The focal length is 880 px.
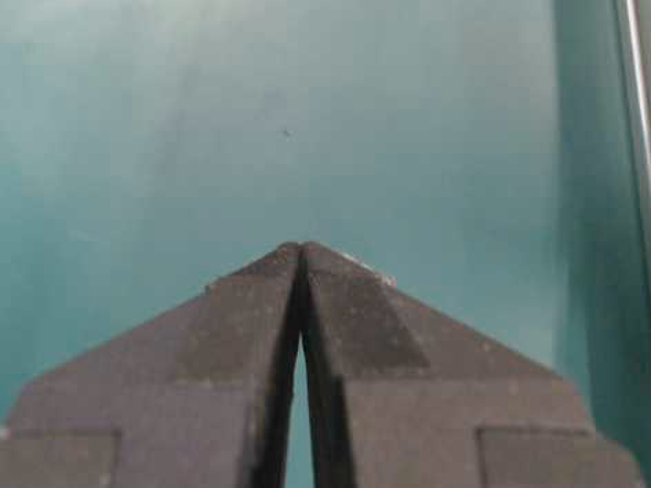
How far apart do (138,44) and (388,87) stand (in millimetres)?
90

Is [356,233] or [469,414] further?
[356,233]

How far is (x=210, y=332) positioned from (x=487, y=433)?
35 millimetres

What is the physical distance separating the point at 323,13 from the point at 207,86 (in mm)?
54

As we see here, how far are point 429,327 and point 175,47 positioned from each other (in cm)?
23.3

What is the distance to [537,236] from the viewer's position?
291 millimetres

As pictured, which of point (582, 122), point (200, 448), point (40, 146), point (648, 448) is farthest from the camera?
point (582, 122)

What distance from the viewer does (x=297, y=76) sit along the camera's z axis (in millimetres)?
309

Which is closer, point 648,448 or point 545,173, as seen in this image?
point 648,448

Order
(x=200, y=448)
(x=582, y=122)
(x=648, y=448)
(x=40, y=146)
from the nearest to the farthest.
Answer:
(x=200, y=448), (x=648, y=448), (x=40, y=146), (x=582, y=122)

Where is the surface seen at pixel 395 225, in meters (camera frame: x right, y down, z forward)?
(0.023, -0.006, 0.288)

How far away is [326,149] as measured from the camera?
0.975 ft

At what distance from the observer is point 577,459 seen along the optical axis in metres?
0.071

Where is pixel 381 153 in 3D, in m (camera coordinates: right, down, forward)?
(0.019, -0.031, 0.299)

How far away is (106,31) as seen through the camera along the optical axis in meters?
0.309

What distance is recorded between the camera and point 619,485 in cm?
6.9

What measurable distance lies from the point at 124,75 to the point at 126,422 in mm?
246

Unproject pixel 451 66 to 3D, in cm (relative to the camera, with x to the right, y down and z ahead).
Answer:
(4.5, -6.4, 31.8)

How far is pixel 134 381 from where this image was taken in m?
0.080

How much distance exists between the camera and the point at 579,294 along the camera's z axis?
284 millimetres

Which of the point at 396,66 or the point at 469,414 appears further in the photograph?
the point at 396,66

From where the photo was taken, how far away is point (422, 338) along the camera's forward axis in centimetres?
9.5
